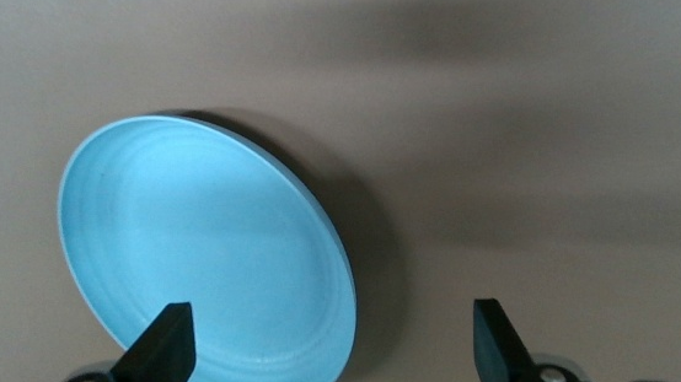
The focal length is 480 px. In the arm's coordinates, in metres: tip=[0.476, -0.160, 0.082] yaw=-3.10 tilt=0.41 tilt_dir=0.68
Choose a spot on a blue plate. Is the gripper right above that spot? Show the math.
Blue plate: at (180, 210)
Spot straight below the gripper: (401, 192)
Error right in the picture ~ -0.136 m
Error up in the picture ~ -0.029 m
Picture right, in the arm's axes = (cos(yaw), sin(yaw)) = (cos(-3.10), sin(-3.10)) = (-0.999, -0.042)
Picture up, in the arm's axes = (-sin(yaw), cos(yaw)) = (0.042, -0.999)
Move = error right * picture right + error up * picture up = -0.136 * (-0.999, -0.042) + (-0.029) * (0.042, -0.999) = (0.135, 0.035) m
New position = tip + move = (0.476, -0.160) + (0.135, 0.035) = (0.611, -0.125) m
Distance to move = sqrt(0.135**2 + 0.035**2) = 0.139 m
Lined up (within 0.02 m)? 0.139 >= 0.02, so no
